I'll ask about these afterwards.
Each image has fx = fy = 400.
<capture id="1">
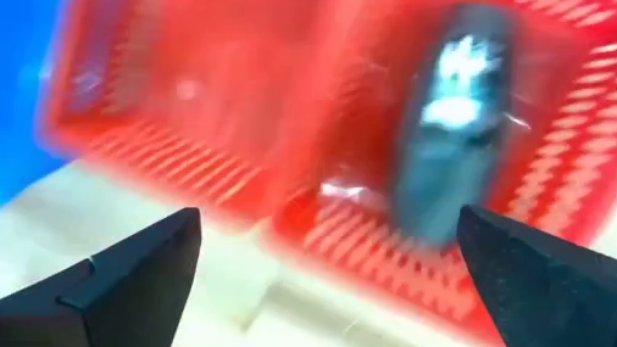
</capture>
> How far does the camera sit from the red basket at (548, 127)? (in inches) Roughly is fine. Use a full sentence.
The camera sees the red basket at (548, 127) at a depth of 7 inches.
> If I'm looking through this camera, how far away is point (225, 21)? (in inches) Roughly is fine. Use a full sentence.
Point (225, 21) is at a depth of 8 inches.
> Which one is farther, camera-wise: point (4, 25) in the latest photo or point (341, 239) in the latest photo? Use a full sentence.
In terms of distance to the camera, between point (4, 25) in the latest photo and point (341, 239) in the latest photo the larger belongs to point (4, 25) in the latest photo.
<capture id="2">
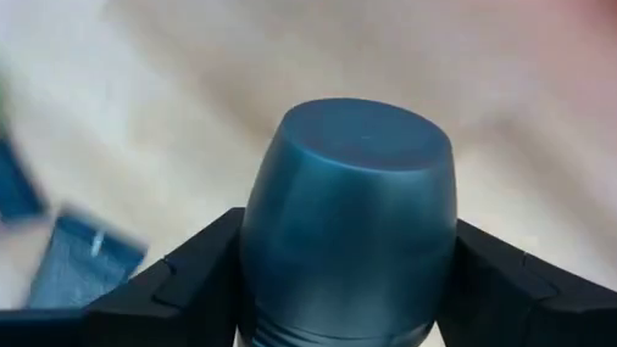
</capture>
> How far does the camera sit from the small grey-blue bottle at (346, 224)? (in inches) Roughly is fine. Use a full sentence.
The distance from the camera to the small grey-blue bottle at (346, 224) is 3 inches.
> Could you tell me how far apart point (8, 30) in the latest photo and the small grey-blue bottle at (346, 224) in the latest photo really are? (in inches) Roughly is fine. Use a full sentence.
Measured point to point, point (8, 30) in the latest photo and the small grey-blue bottle at (346, 224) in the latest photo are 7 inches apart.
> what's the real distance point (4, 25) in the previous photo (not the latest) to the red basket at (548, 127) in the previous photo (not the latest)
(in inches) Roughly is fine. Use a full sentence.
The 3D distance between point (4, 25) in the previous photo (not the latest) and the red basket at (548, 127) in the previous photo (not the latest) comes to 12 inches.
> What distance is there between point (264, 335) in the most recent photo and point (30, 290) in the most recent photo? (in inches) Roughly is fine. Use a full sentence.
The segment joining point (264, 335) in the most recent photo and point (30, 290) in the most recent photo has a length of 7 inches.
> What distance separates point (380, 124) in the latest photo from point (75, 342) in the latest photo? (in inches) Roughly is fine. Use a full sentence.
The direct distance between point (380, 124) in the latest photo and point (75, 342) in the latest photo works out to 3 inches.
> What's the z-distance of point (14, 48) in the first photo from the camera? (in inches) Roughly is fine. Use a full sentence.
The scene depth at point (14, 48) in the first photo is 9 inches.
